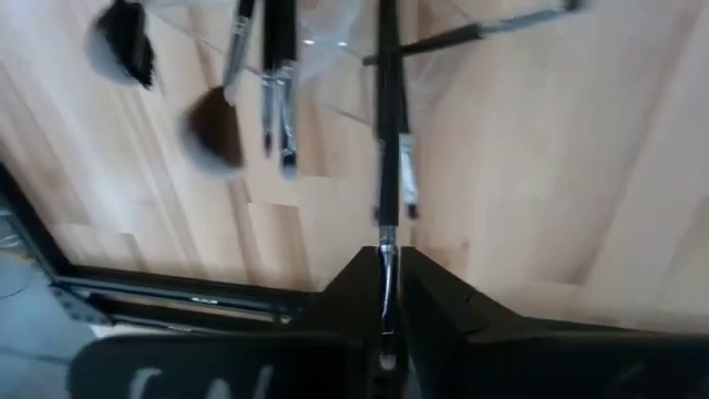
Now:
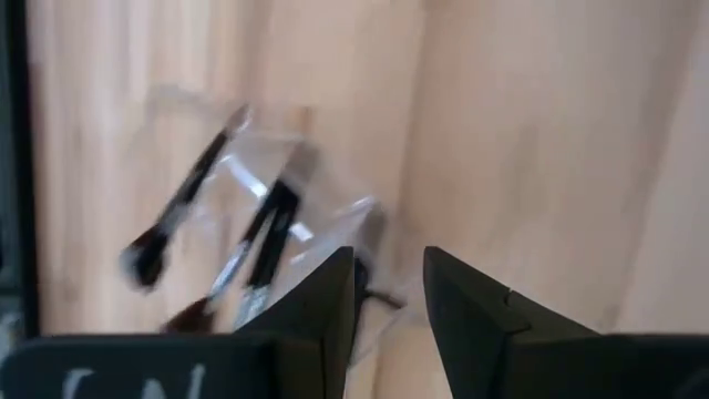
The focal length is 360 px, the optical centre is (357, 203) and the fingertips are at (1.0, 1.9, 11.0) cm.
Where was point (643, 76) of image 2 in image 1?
out of view
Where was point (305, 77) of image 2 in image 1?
out of view
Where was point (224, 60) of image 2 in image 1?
out of view
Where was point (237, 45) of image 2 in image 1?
out of view
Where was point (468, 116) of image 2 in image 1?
out of view
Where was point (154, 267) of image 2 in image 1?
[139, 53]
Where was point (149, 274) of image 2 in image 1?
[136, 63]
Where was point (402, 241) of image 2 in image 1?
out of view
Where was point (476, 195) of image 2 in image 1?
out of view
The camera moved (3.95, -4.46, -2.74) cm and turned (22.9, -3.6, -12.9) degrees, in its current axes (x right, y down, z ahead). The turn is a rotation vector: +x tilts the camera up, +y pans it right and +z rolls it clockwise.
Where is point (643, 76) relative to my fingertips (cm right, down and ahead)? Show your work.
Match in image 1: out of view, so can't triangulate
Depth ≈ 19.0 cm
Right of the camera ≈ 15.3 cm
Down from the camera ≈ -6.8 cm
Offset = (right, down, depth) − fingertips = (15.3, -6.8, 19.0) − (1.0, 1.9, 11.0) = (14.3, -8.7, 8.0) cm
Between the fingers? no
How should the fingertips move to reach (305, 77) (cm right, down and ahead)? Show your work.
Match in image 1: out of view, so can't triangulate
Depth ≈ 25.6 cm
Right of the camera = (x − centre x) × depth ÷ focal length = (305 − 357) × 25.6 ÷ 360 = -3.7 cm
Down from the camera = (y − centre y) × depth ÷ focal length = (77 − 203) × 25.6 ÷ 360 = -9.0 cm
Offset = (right, down, depth) − fingertips = (-3.7, -9.0, 25.6) − (1.0, 1.9, 11.0) = (-4.7, -10.9, 14.6) cm
Between the fingers? no
